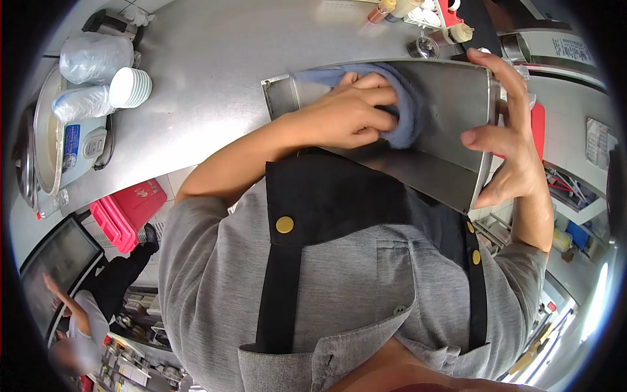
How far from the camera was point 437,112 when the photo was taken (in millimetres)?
201

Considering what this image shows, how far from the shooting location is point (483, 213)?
6.322 ft

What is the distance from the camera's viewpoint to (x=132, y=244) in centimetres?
78.6

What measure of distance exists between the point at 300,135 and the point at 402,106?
0.130 m

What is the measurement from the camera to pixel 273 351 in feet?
0.360

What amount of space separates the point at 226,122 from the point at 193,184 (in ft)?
0.933

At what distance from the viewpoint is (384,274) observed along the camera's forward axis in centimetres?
13.9

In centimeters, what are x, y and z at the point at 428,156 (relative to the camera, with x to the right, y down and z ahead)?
(17.1, -6.2, 27.1)

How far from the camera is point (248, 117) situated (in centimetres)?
47.0

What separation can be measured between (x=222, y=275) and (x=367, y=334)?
0.120 meters

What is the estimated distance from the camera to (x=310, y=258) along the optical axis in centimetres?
15.5

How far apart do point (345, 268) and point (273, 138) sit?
18.7 centimetres

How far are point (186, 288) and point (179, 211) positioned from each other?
123 millimetres

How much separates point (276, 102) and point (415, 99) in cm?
33.3

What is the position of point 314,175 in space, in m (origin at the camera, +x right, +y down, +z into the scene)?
(-0.004, -0.020, 0.197)

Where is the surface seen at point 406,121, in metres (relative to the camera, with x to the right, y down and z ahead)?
(0.101, -0.086, 0.202)

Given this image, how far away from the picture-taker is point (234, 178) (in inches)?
9.83

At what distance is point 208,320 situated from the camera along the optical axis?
11.8 cm
